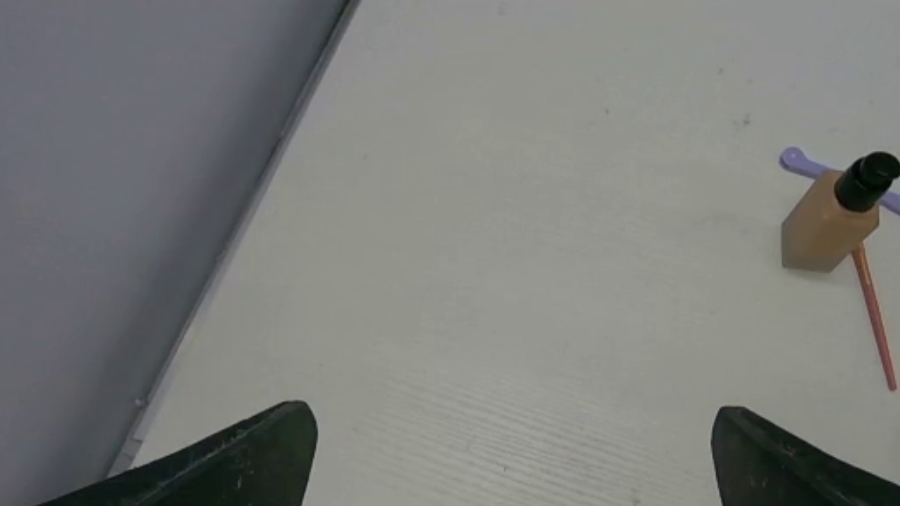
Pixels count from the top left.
The left/right displacement of the dark cap relative to the tool tip is 17.1 cm right.
The approach-axis offset between the TCP and the dark cap is 19.7 cm.
With the gripper as reference, the tan bottle sits to the right.
The axial distance from the jaws to the tan bottle is 20.1 cm.
